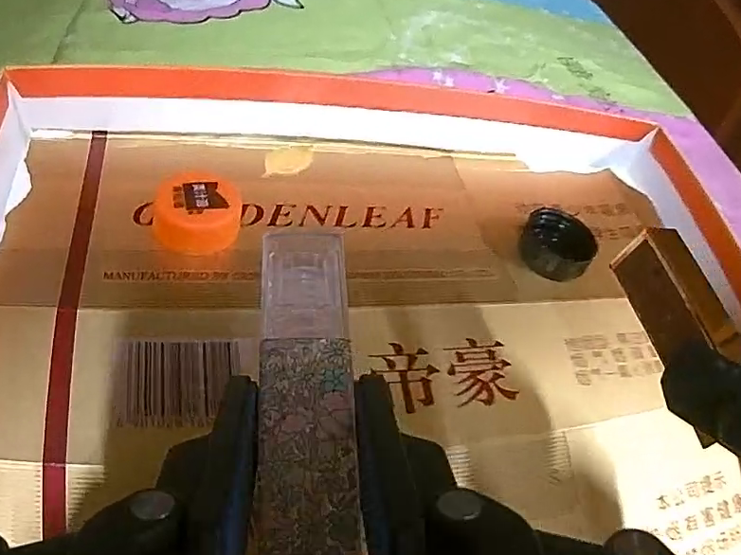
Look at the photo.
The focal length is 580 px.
1. If the camera pans steadily, which direction, left or right, makes the orange-rimmed shallow box at (64, 348) drop out of view soonest?
Right
2. Starting from the centre of the picture, which direction leads toward the orange round cap at (196, 210), right or left?
Left
